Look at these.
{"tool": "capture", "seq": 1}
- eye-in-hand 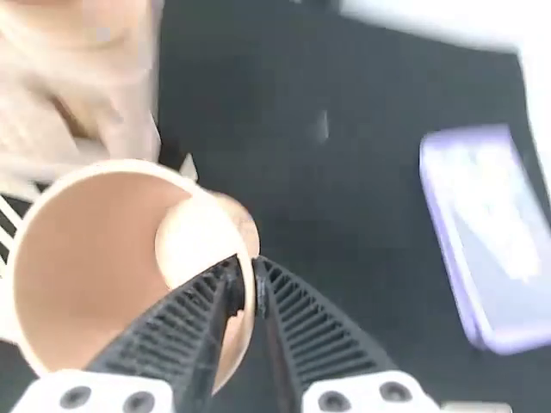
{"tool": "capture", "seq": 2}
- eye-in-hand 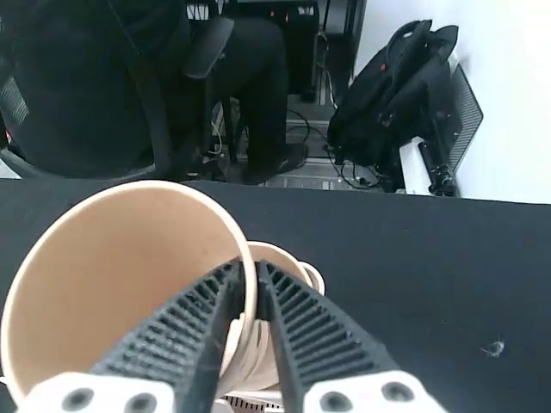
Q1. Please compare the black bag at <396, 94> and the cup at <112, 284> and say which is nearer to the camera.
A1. the cup

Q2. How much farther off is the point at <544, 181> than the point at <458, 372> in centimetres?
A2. 31.8 cm

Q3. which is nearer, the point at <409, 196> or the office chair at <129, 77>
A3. the point at <409, 196>

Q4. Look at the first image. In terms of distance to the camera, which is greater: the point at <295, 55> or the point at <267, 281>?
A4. the point at <295, 55>

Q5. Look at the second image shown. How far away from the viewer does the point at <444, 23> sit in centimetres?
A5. 95.4 cm

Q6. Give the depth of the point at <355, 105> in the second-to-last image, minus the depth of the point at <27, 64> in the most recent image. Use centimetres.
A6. -22.5 cm

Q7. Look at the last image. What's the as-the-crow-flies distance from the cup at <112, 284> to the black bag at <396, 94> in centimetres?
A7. 86.1 cm

